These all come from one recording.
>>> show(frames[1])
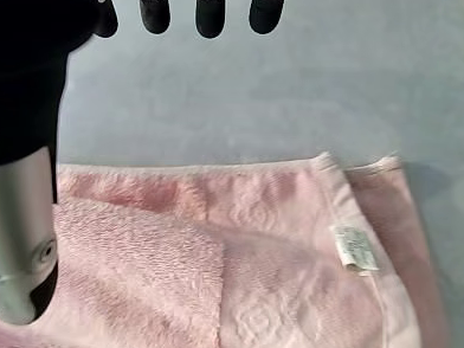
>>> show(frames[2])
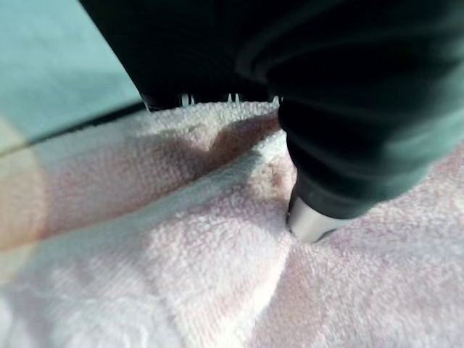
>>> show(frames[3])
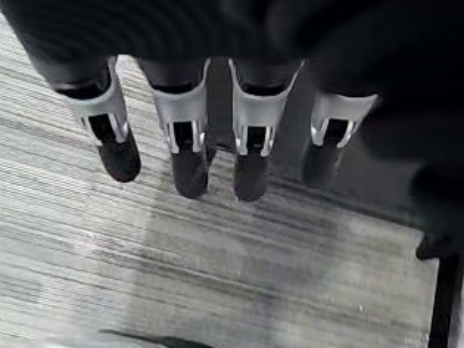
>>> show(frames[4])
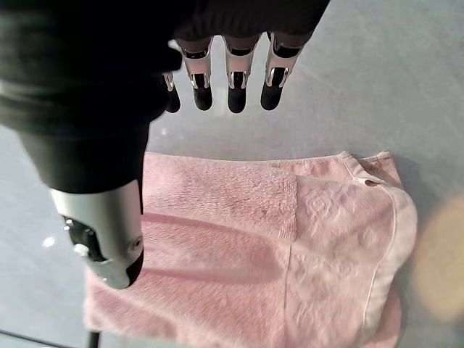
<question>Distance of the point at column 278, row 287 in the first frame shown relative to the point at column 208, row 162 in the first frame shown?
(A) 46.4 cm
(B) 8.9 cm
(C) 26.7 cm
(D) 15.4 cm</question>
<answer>B</answer>
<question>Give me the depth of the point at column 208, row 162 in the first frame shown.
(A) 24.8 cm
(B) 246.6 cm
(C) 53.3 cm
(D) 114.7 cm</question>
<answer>A</answer>
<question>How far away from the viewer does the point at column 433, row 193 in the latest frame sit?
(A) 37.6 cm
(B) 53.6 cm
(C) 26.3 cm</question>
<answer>C</answer>
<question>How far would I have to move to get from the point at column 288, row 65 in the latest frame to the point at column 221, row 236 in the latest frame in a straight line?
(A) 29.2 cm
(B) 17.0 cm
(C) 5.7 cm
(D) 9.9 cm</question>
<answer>B</answer>
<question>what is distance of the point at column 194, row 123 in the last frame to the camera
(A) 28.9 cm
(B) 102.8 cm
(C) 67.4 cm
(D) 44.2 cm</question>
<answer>A</answer>
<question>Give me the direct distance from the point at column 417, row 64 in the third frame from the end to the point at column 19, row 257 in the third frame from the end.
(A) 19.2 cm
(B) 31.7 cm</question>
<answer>A</answer>
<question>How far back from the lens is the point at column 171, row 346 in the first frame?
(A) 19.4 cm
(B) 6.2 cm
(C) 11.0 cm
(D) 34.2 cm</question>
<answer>A</answer>
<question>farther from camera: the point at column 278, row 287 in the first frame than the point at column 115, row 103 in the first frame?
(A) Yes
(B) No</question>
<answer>B</answer>
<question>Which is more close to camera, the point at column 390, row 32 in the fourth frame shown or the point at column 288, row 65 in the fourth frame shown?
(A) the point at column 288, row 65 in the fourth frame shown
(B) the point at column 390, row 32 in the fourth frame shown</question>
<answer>A</answer>
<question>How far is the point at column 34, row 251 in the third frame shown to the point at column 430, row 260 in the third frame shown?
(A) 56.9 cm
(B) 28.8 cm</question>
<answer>A</answer>
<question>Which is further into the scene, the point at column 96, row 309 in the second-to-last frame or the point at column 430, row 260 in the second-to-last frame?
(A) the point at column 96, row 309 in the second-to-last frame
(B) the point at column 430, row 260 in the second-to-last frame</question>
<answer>B</answer>
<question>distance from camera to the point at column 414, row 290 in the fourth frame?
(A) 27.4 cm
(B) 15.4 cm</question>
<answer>A</answer>
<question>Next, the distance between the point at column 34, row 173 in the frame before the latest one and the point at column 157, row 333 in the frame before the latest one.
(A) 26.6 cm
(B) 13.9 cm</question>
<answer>A</answer>
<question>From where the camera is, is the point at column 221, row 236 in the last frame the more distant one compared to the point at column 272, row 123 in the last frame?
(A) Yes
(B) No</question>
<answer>B</answer>
